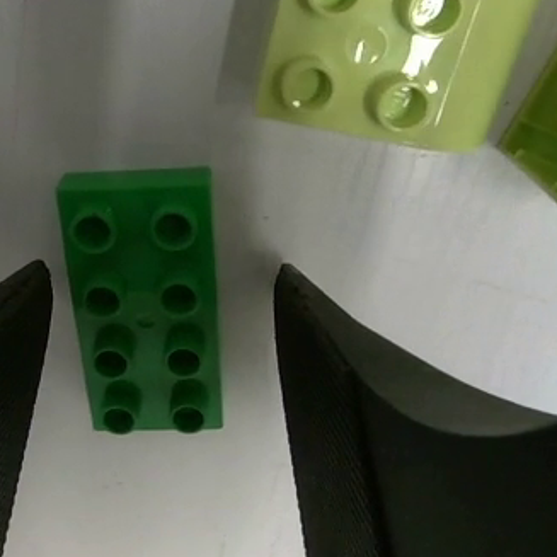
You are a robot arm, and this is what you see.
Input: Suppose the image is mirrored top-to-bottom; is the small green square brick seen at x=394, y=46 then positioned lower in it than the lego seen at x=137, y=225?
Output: yes
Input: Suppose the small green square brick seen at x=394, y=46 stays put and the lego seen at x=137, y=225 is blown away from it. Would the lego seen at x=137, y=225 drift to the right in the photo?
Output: no
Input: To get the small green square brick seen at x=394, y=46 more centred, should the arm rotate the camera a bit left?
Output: no
